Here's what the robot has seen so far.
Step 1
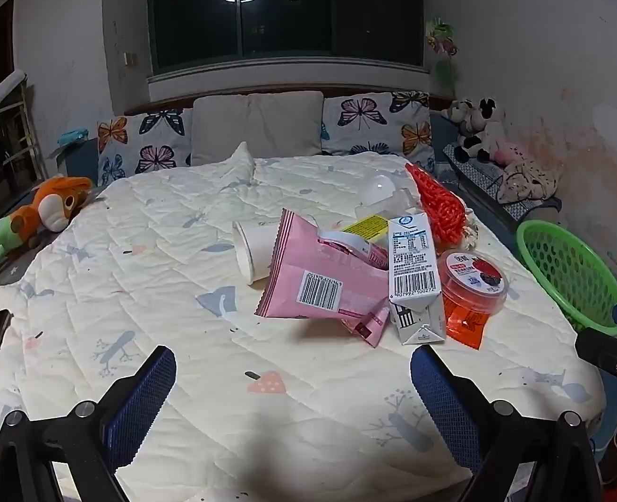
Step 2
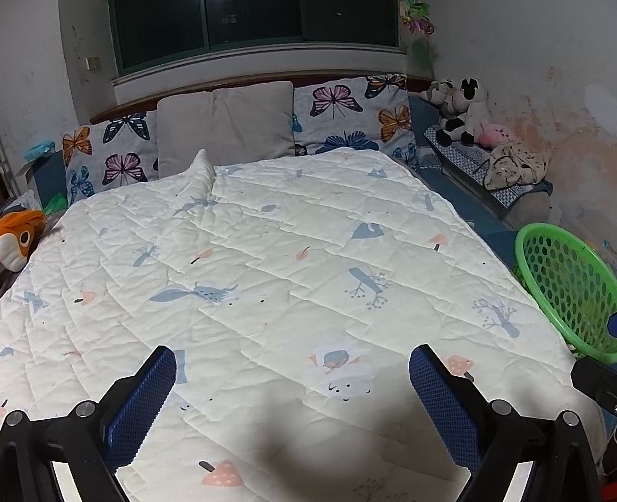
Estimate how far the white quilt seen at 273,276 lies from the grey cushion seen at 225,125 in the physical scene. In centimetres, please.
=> They're about 95.7 centimetres apart.
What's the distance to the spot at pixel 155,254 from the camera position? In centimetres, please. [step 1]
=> 35.9 centimetres from the camera.
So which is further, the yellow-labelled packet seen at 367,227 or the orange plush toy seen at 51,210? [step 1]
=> The orange plush toy is further.
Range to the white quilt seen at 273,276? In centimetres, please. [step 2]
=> I'd estimate 31.9 centimetres.
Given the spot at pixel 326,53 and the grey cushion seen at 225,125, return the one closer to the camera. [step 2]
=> The grey cushion seen at 225,125, it seems.
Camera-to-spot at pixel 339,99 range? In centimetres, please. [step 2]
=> The camera is 109.5 centimetres from the spot at pixel 339,99.
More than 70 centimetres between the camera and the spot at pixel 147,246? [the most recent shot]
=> no
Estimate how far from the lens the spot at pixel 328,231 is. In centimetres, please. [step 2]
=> Estimated at 38.3 centimetres.
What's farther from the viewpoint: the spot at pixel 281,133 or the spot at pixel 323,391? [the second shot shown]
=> The spot at pixel 281,133 is the more distant one.
